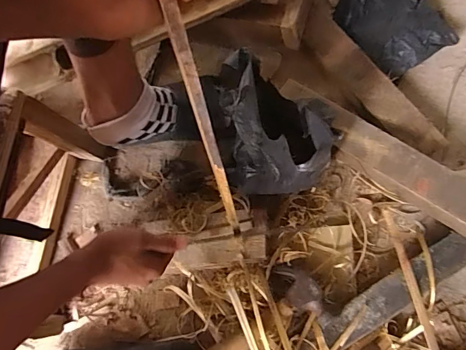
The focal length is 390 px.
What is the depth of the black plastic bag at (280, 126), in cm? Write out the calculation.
Opposite edges: (246, 50), (246, 196)
True size ≈ 20.5 cm
Size in pixels = 196 − 50 = 146 px
Depth = focal length × true size / size in pixels = 390 × 20.5 / 146 = 54.8 cm
